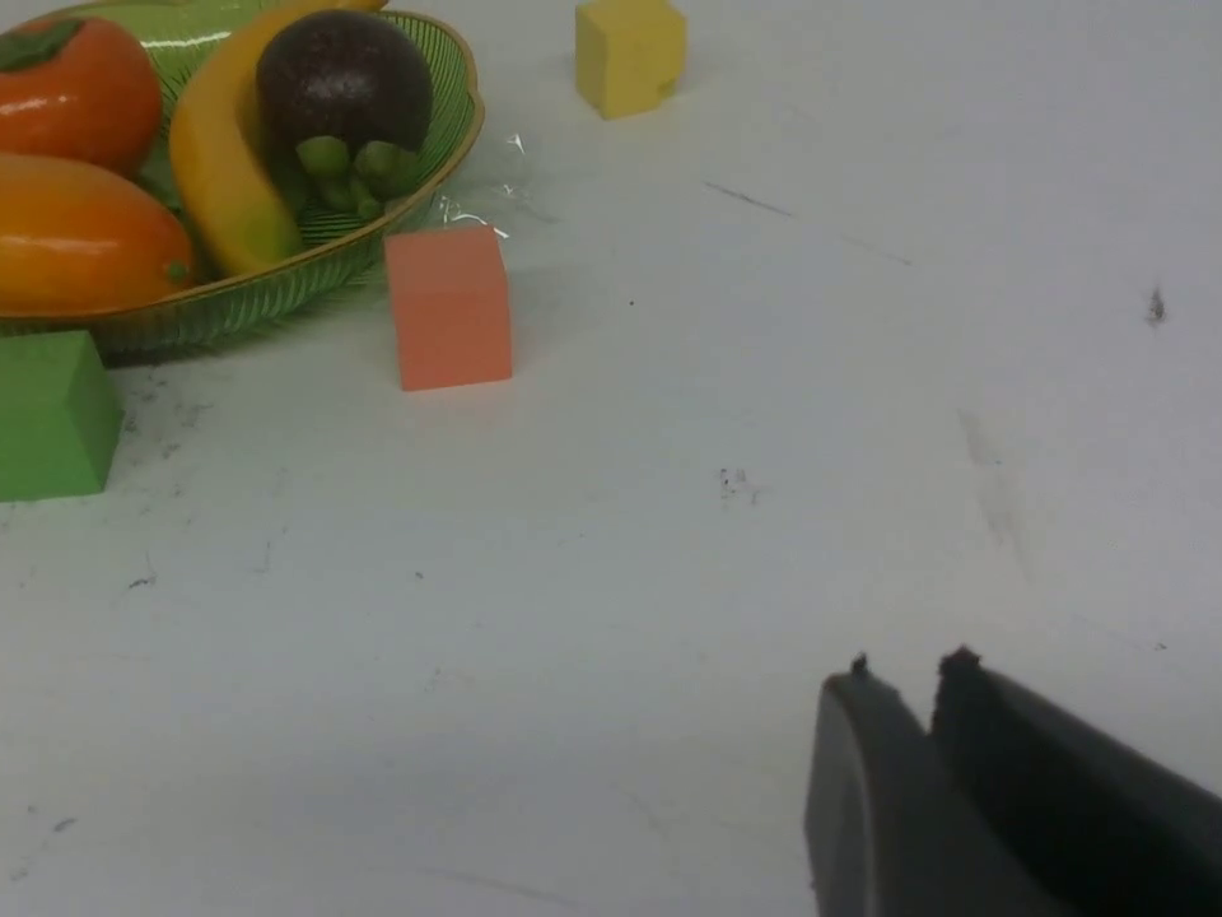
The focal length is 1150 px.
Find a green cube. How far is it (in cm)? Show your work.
Location: (31, 415)
Endpoints: (23, 336), (40, 499)
Size in pixels = √((40 - 23)² + (499 - 336)²) = 164 px
Real size ≈ 4.7 cm
Depth = focal length × real size / size in pixels = 1150 × 4.7 / 164 = 33.0 cm
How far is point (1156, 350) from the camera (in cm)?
34.1
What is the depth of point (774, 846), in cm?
23.8
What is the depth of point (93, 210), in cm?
34.4
